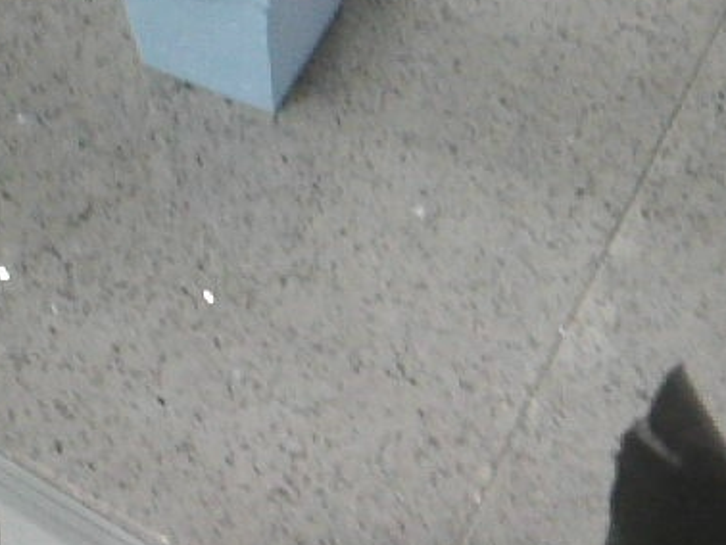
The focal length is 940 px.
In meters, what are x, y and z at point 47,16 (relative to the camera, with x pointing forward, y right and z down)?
(0.371, -0.127, -0.103)

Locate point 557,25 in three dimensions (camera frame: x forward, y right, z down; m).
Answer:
(0.373, 0.074, -0.095)

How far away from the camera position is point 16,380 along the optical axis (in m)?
0.303

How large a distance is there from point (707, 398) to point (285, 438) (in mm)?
132

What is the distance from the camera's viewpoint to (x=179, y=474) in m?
0.291

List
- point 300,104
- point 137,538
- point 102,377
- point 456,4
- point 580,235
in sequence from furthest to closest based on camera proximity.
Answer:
point 456,4 → point 300,104 → point 580,235 → point 102,377 → point 137,538

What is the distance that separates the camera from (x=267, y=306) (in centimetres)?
31.7

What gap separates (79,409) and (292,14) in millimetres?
152

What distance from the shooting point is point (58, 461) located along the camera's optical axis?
29.1cm

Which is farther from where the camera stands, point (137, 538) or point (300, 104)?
point (300, 104)

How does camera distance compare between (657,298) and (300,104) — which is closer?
(657,298)

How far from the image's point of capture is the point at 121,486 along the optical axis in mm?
289

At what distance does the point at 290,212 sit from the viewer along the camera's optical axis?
333mm

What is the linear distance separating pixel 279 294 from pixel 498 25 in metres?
0.141

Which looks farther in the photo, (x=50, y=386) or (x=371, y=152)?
(x=371, y=152)

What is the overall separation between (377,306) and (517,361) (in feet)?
0.159

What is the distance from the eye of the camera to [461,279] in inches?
12.72

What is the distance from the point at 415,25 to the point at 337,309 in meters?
0.125

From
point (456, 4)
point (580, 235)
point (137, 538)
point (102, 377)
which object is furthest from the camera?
point (456, 4)

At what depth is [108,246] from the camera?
0.325m

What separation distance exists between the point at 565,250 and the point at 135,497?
0.163 meters

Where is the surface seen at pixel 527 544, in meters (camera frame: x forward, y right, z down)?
(0.286, 0.048, 0.080)

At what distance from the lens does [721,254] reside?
330 mm
